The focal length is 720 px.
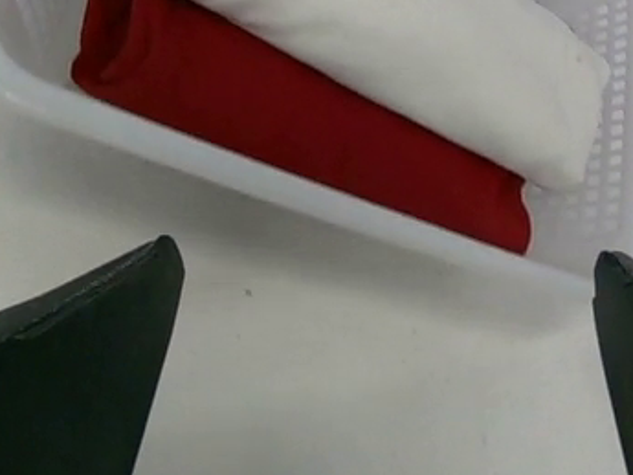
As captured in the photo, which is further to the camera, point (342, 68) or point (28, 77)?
point (342, 68)

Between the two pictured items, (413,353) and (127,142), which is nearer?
(127,142)

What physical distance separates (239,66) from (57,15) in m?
0.09

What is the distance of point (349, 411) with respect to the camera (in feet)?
1.32

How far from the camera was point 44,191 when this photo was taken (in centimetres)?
35.7

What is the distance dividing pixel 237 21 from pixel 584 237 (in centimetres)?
22.3

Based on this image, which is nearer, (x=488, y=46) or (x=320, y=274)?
(x=488, y=46)

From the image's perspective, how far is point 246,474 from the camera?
37.4 cm

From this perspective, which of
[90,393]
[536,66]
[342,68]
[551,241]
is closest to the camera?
[90,393]

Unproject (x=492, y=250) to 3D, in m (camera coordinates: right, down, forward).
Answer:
(0.084, 0.006, 0.337)

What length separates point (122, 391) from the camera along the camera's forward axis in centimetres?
12.9

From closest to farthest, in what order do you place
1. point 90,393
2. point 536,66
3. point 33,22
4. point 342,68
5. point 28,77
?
point 90,393 → point 28,77 → point 33,22 → point 342,68 → point 536,66

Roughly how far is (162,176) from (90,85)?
2.64 inches

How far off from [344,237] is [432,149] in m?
0.08

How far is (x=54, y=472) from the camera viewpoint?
4.26 inches

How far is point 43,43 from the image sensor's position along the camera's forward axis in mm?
342

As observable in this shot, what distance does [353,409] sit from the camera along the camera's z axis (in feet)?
1.33

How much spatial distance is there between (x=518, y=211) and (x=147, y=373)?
12.10 inches

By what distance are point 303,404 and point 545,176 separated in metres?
0.18

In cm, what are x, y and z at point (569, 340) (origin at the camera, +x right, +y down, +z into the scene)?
(17.4, 7.1, 48.1)

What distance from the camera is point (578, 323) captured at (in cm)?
48.8

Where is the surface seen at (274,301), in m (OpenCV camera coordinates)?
(-0.021, 0.034, 0.396)

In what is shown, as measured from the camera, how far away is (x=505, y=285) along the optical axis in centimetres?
46.6
